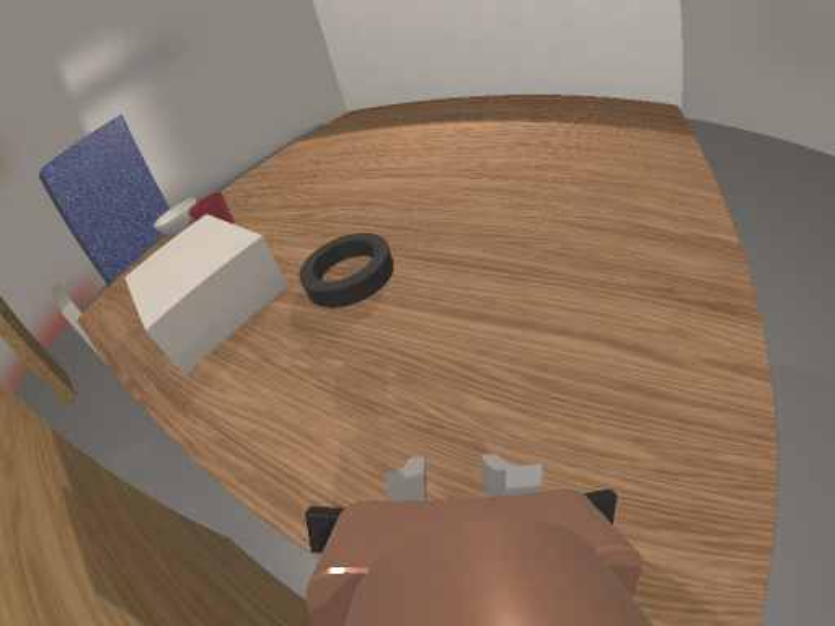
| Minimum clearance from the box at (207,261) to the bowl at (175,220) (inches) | 9.7 |
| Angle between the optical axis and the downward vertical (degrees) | 48 |
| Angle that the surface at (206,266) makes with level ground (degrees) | 1 |
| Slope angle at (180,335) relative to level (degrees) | 90 |
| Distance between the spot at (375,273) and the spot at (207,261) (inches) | 8.0 |
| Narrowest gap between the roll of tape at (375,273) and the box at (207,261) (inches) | 1.1 |
